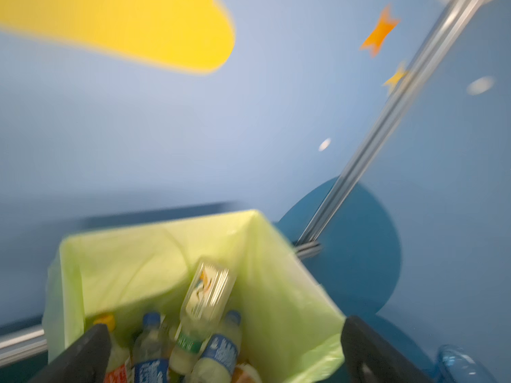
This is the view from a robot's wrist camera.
tool-frame up/down offset to the green-printed label at (191, 345) (meters) = down: 0.265
left or right the green-printed label at (191, 345) = left
the yellow cap at (107, 317) side relative to gripper (left/right) = left
fingertip plane to the green-printed label at (191, 345) (meters) = 0.159
